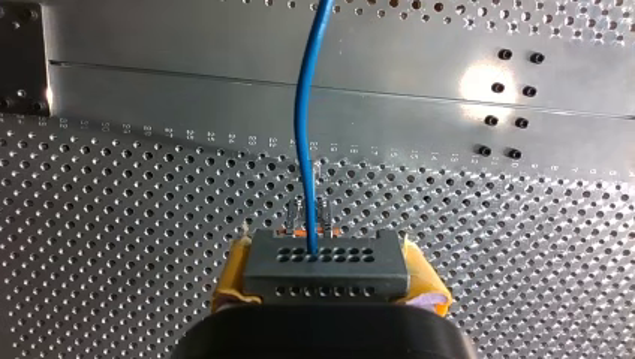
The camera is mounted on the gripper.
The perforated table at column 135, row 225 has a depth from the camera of 462 millimeters.
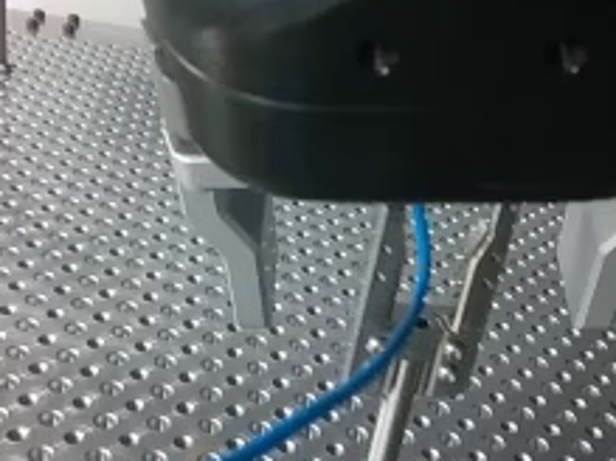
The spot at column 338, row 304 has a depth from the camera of 434 millimeters.
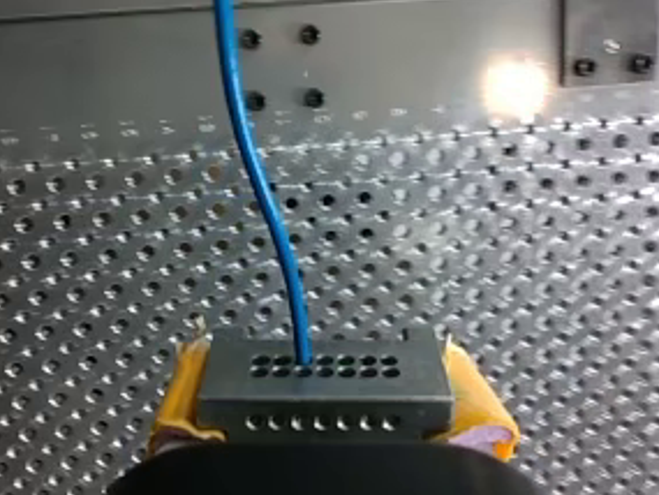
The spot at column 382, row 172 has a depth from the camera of 375 millimeters.
